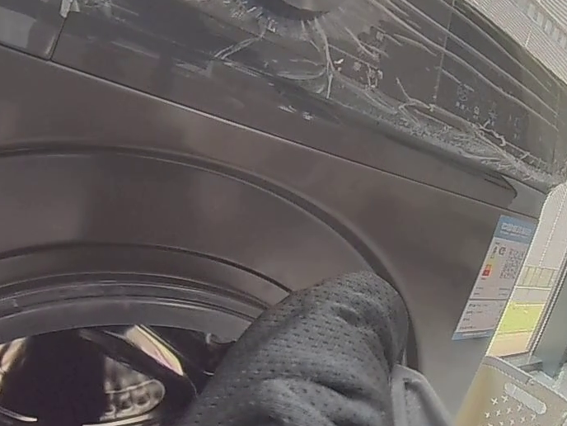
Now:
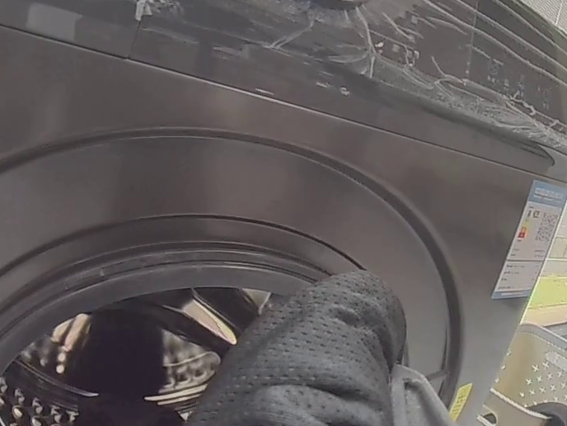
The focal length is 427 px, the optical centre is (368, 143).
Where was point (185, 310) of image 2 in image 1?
[128, 336]
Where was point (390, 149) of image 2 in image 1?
[346, 179]
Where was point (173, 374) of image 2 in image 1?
[115, 401]
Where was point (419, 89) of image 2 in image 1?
[382, 113]
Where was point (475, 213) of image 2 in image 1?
[438, 249]
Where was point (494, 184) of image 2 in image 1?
[459, 214]
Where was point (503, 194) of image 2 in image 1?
[468, 224]
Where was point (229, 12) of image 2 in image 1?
[169, 14]
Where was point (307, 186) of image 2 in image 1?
[251, 217]
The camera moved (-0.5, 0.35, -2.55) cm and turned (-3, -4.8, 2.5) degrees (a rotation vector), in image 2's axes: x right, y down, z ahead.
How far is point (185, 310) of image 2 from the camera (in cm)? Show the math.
Same point in image 1: (128, 336)
Lens distortion: too large to triangulate
Depth ~ 52.7 cm
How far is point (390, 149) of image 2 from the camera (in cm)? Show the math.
Same point in image 1: (346, 179)
Lens distortion: small
Without the rotation = (346, 179) rotated by (3, 4.8, -2.5) degrees = (383, 157)
Parallax in y = 157 - 149 = 8 px, too small to triangulate
Depth ~ 26.1 cm
